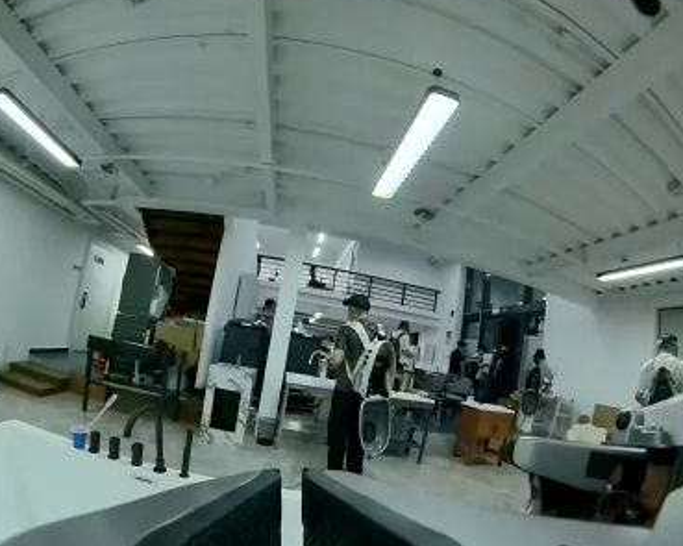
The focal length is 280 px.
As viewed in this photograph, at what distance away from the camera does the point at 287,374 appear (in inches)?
117.06

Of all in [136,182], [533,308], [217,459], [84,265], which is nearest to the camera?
[217,459]

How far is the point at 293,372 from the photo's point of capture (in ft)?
10.463

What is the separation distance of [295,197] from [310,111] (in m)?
1.395

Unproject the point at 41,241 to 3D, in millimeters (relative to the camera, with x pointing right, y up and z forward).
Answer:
(-4160, 700, 2681)

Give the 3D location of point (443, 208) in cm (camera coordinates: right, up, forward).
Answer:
(103.0, 66.8, 287.9)

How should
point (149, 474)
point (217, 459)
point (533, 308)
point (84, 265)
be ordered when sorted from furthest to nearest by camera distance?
1. point (533, 308)
2. point (84, 265)
3. point (217, 459)
4. point (149, 474)

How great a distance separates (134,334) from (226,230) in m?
1.850

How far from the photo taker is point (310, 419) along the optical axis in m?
3.170

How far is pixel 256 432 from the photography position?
266.1 cm

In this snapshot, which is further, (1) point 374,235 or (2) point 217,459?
(1) point 374,235

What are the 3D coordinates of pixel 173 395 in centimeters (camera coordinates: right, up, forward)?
(-193.7, -137.9, 264.6)

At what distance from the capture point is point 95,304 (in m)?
4.045

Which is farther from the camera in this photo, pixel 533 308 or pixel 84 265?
pixel 533 308

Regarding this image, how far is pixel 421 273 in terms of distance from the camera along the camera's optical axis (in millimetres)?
6370

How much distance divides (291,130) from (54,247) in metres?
3.926

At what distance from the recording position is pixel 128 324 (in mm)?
2920

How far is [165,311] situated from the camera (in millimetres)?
3464

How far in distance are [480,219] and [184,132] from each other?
3.035 metres

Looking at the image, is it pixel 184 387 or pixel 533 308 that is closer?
pixel 184 387

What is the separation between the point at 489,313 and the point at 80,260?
8.134 metres

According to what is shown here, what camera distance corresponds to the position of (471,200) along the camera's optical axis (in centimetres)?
269.6

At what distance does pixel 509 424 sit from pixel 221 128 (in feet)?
15.414
